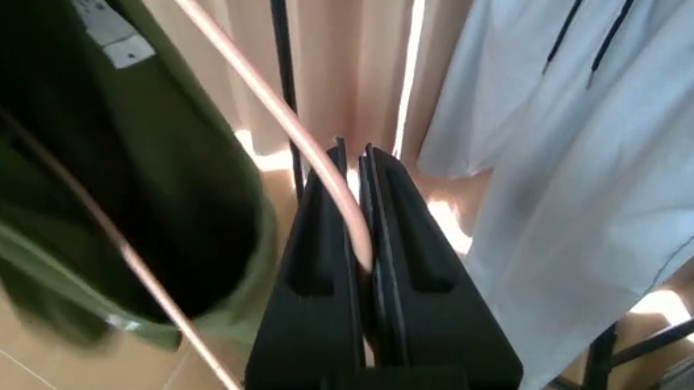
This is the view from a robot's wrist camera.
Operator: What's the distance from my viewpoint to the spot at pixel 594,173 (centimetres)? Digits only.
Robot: 37.7
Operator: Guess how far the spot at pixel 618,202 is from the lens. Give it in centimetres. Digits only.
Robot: 35.9
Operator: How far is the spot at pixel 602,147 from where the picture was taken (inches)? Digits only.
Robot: 14.4
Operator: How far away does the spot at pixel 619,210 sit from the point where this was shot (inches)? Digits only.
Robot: 14.2
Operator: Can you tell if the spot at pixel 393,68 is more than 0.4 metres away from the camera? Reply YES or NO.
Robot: YES
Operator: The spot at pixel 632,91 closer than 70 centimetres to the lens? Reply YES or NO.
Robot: YES
